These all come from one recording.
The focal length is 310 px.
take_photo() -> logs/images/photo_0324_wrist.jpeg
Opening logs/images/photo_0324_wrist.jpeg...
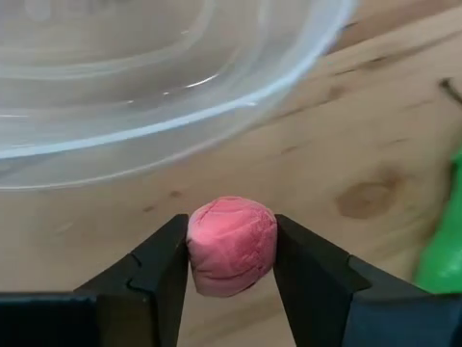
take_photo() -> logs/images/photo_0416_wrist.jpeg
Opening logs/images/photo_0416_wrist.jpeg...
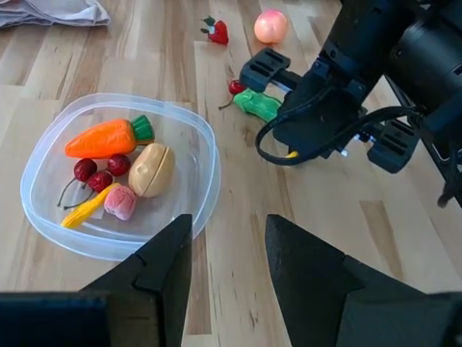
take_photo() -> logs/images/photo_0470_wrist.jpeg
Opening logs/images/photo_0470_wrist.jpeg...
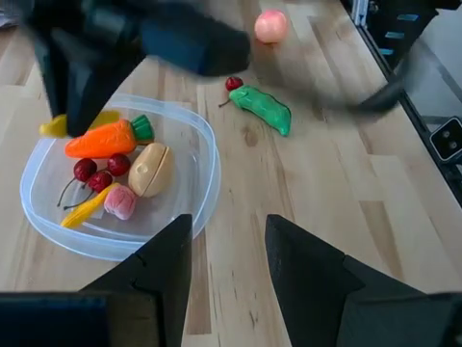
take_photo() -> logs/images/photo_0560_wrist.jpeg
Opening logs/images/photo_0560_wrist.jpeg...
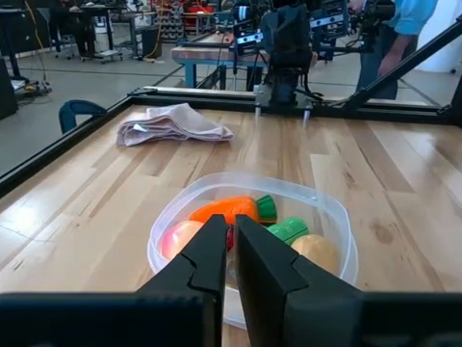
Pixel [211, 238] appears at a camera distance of 8 cm.
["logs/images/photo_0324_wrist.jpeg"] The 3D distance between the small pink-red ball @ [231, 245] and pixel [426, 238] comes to 11 cm.
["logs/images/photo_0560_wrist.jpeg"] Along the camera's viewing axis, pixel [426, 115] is 70 cm out.
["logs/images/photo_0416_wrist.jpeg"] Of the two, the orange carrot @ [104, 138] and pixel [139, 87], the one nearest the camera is the orange carrot @ [104, 138].
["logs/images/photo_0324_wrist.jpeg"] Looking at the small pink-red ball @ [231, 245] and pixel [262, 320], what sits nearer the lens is the small pink-red ball @ [231, 245].
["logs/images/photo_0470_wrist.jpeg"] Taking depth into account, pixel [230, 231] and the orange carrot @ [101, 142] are 16 cm apart.
